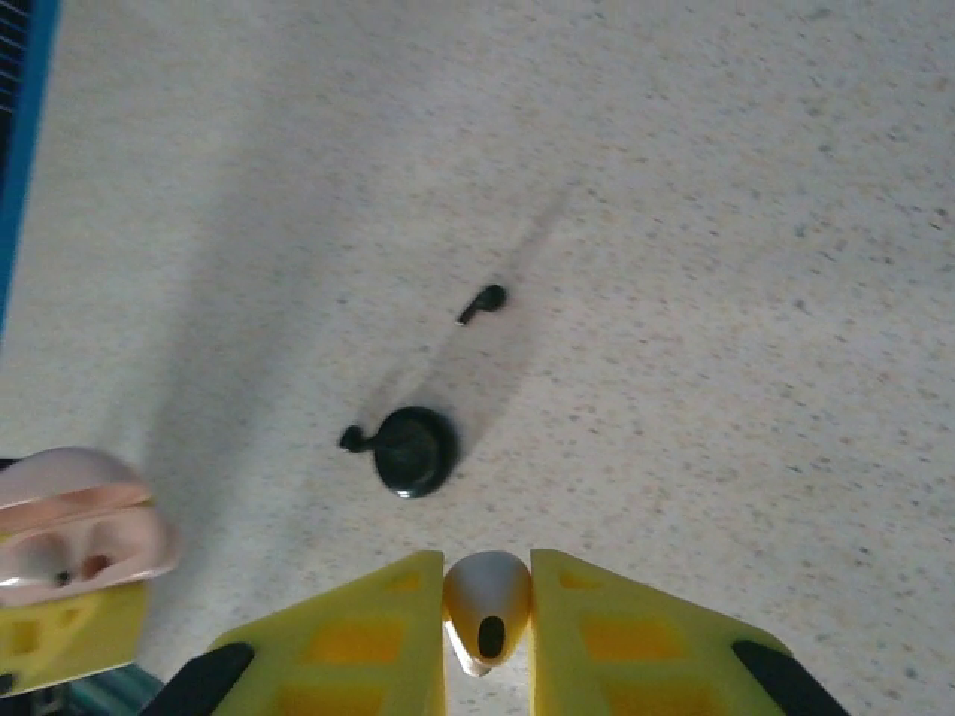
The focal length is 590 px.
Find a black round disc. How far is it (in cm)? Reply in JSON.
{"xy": [415, 440], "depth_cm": 30.7}
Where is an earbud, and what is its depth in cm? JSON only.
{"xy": [488, 585], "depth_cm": 8.1}
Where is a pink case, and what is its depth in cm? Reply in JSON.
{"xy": [81, 528], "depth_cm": 16.7}
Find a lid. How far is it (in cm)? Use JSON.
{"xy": [61, 484], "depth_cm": 16.1}
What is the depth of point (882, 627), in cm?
21.8
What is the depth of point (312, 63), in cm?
40.8
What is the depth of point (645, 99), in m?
0.286
